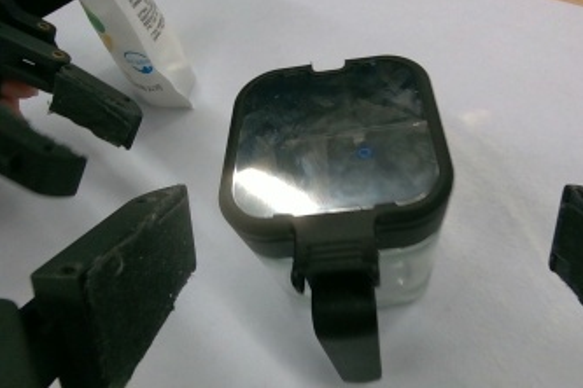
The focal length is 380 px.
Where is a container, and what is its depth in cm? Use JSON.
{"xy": [338, 161], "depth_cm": 12.1}
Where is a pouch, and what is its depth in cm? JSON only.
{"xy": [137, 39], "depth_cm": 22.8}
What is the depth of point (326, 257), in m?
0.102
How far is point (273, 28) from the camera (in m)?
0.317
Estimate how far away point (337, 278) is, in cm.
10.3
